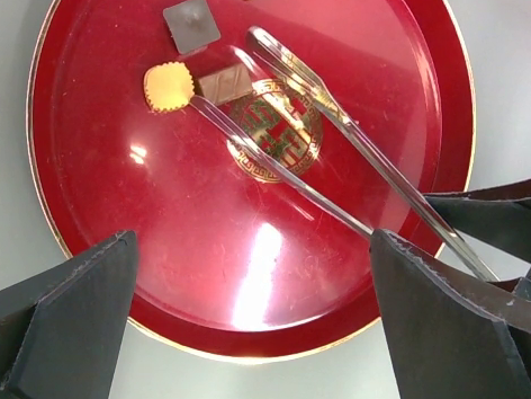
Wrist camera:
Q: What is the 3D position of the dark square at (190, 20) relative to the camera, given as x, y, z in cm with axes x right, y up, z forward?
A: (-3.5, 9.5, 25.5)
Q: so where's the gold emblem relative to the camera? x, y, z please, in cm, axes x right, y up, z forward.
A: (2.1, 4.4, 29.8)
